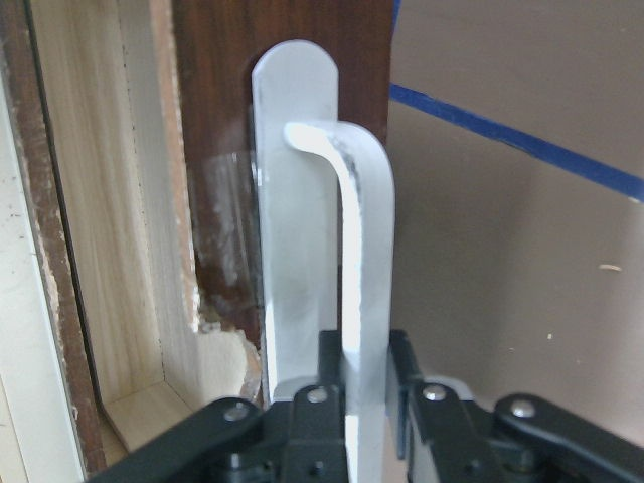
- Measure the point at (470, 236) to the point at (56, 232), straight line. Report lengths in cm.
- 22.9 centimetres.
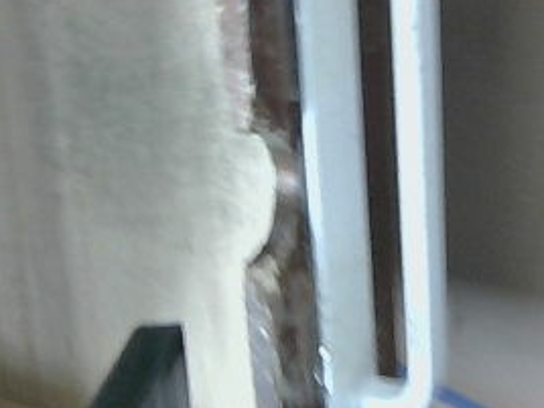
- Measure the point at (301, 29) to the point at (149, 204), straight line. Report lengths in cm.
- 14.6 centimetres.
